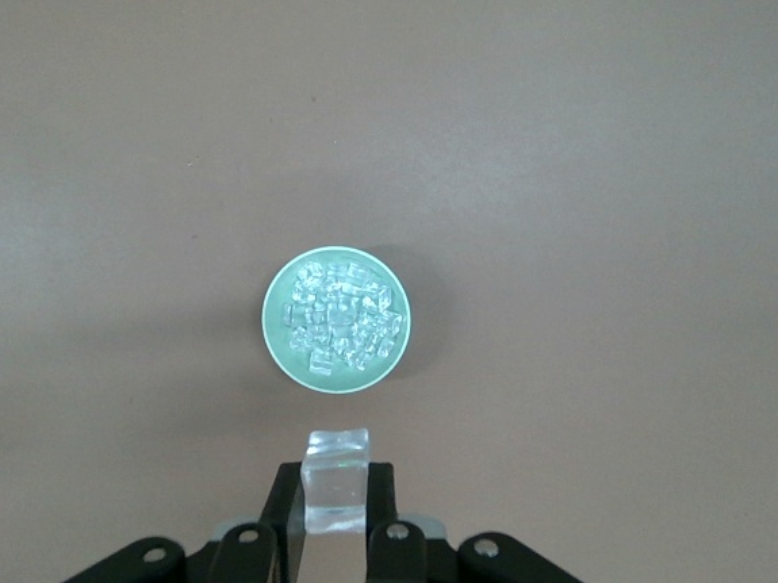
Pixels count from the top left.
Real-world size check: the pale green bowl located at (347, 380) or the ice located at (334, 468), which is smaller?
The ice.
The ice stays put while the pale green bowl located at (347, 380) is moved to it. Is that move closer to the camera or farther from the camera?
Closer.
